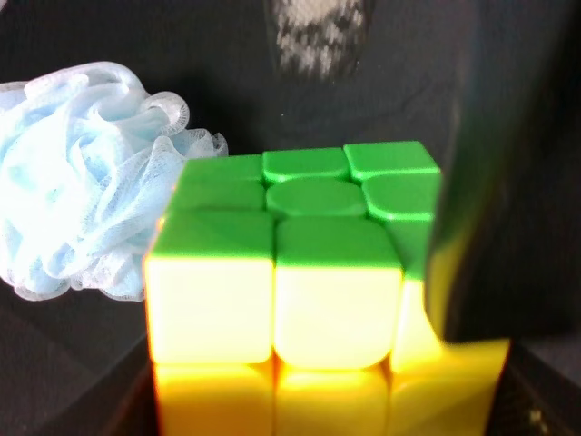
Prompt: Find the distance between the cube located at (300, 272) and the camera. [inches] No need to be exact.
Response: 3

